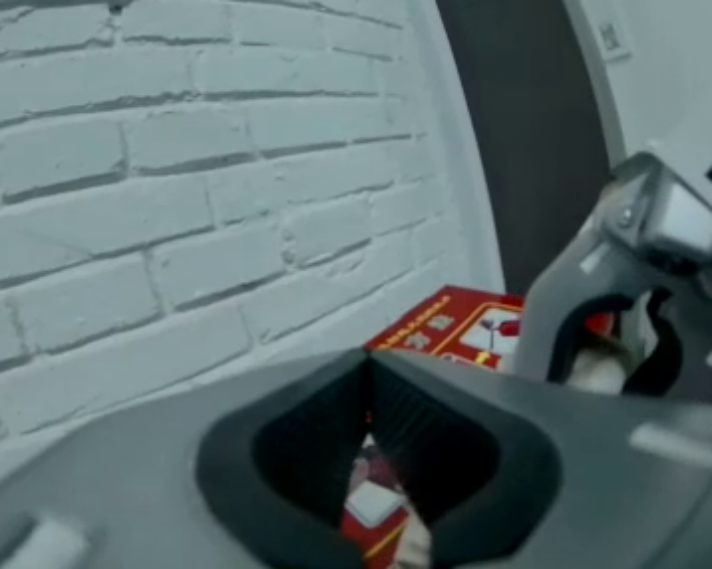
1. what is distance of pixel (446,349) to the camera
I need it in centimetres.
About 27 centimetres from the camera.
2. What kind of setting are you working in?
Indoors, close to a wall
3. Depth difference? pixel (317,333) vs. pixel (90,319). I need it in centimetres.
By about 14 centimetres.
4. What distance separates the red box @ (450,325) from pixel (90,319)? I need it in centimetres.
About 33 centimetres, straight-line.
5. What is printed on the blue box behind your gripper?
The box is red, not blue; it has pictures and writing.
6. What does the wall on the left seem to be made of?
It seems to be made of bricks painted white.
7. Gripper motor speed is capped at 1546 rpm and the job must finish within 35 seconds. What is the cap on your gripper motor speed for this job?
My gripper motor speed is capped at 1546 rpm.
